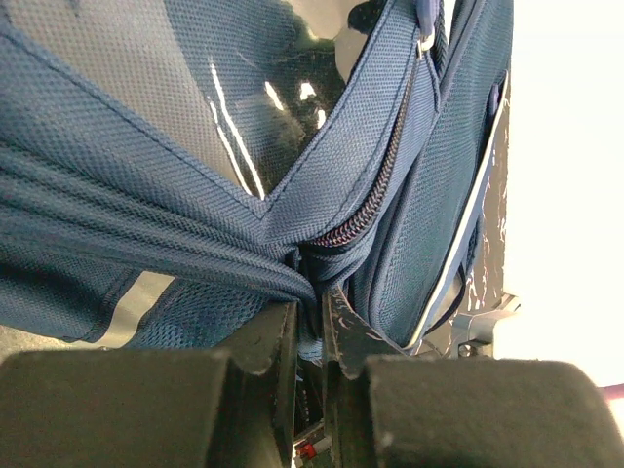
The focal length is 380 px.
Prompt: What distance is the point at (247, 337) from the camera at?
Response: Estimated at 3.4 in.

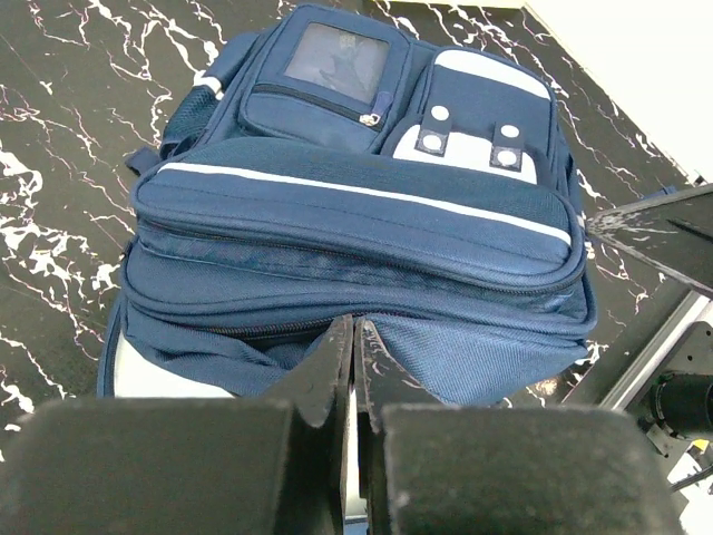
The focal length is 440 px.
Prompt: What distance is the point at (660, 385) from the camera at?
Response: Estimated at 17.6 in.

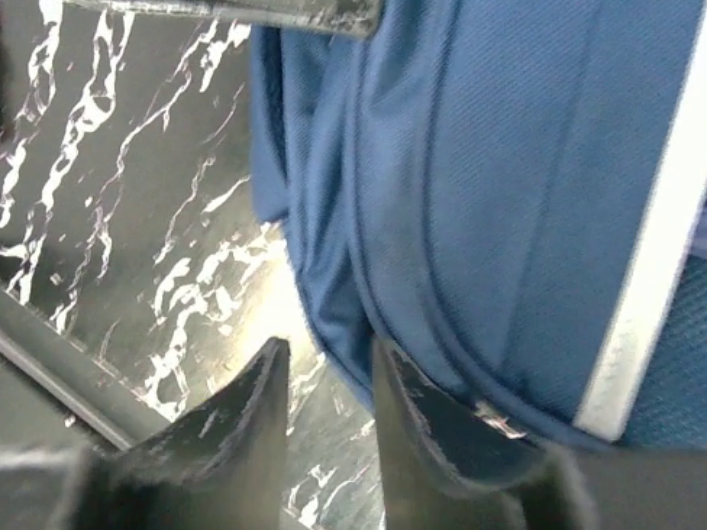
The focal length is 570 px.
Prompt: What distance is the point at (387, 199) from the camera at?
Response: Estimated at 6.4 in.

